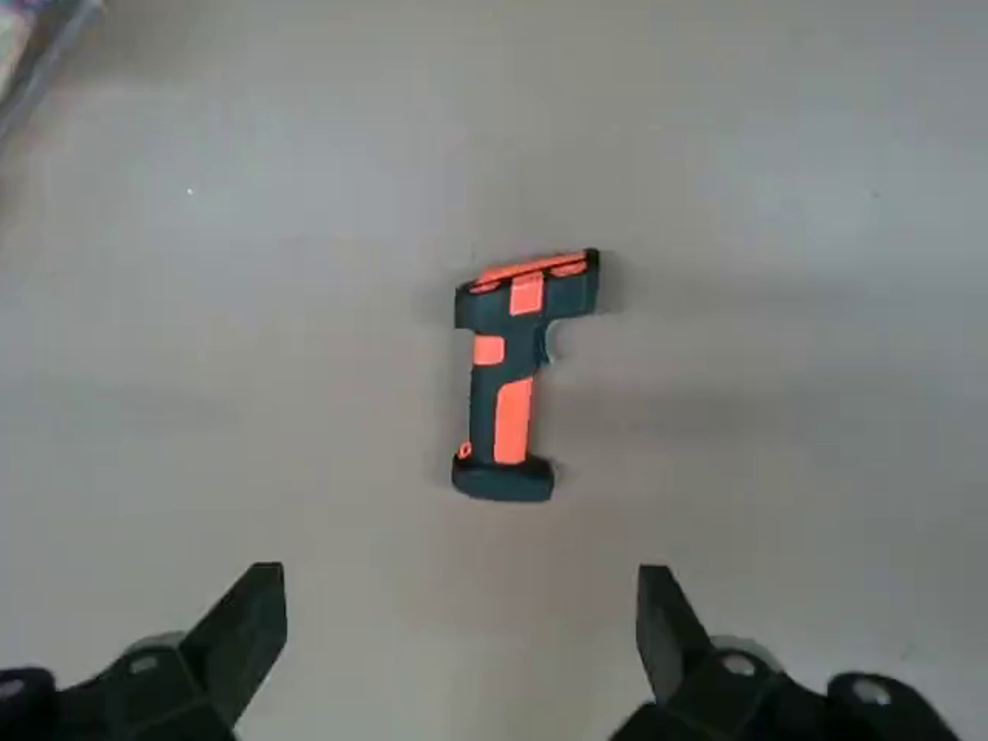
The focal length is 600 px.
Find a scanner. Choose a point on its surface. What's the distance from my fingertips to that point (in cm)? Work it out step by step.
Where the fingertips would meet: at (465, 573), depth ≈ 15.6 cm
Scanner: at (510, 371), depth ≈ 42.8 cm
Ahead = object depth - fingertip depth = 42.8 - 15.6 = 27.2 cm
Right of the fingertips ≈ 1.8 cm
Down from the fingertips ≈ -5.6 cm
Straight-line distance = sqrt(ahead^2 + right^2 + down^2) = sqrt(27.2^2 + 1.8^2 + (-5.6)^2) = 27.8 cm
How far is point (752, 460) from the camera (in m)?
0.47
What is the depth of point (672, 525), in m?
0.49
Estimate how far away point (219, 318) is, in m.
0.46
